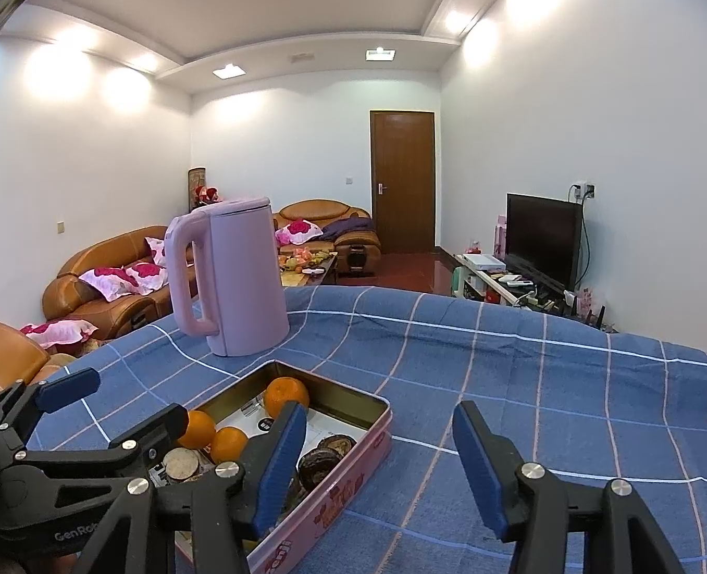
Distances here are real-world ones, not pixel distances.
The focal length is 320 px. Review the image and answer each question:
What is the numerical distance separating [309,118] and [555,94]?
10.852ft

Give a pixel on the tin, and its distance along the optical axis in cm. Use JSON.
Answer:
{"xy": [322, 507], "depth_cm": 17.1}

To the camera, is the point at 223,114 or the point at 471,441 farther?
the point at 223,114

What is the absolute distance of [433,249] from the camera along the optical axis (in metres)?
4.476

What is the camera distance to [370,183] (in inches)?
165.55

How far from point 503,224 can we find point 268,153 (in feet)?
10.699

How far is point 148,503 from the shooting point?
52mm

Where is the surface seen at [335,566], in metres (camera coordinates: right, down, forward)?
(-0.016, 0.180, 0.149)

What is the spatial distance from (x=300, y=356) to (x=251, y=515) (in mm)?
377

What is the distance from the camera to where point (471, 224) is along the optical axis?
10.305 feet

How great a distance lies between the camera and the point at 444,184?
4.055 meters

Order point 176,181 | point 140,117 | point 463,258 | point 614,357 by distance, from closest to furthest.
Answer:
point 614,357 → point 463,258 → point 140,117 → point 176,181

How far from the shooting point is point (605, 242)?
118.3 cm

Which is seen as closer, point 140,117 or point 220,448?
point 220,448

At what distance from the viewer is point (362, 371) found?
0.384m

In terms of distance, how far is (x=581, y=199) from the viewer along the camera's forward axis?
51.77 inches

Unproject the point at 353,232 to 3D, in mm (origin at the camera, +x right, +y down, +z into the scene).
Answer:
(-4, -612, 3531)

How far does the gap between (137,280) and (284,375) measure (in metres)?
2.367
